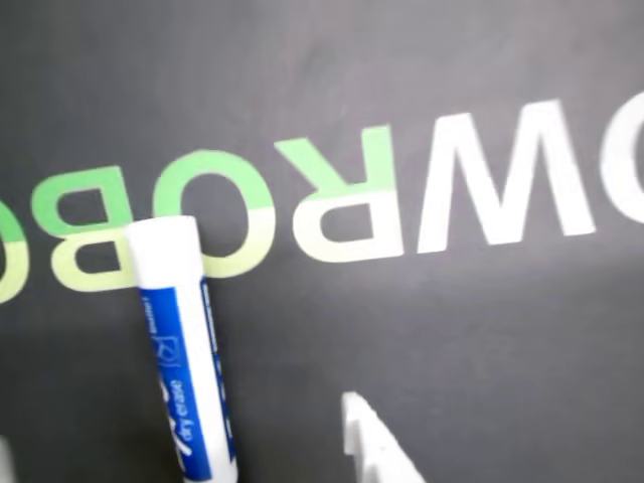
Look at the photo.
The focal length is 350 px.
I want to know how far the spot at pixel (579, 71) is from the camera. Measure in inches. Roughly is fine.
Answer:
4 inches.
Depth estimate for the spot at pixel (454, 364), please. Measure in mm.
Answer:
115 millimeters.
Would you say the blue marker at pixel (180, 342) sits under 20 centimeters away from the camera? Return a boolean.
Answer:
True
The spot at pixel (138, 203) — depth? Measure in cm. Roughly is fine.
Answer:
11 centimeters.
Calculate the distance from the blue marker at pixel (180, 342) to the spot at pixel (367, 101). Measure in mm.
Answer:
87 millimeters.
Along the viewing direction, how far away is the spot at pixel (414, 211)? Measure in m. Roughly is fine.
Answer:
0.11 meters.
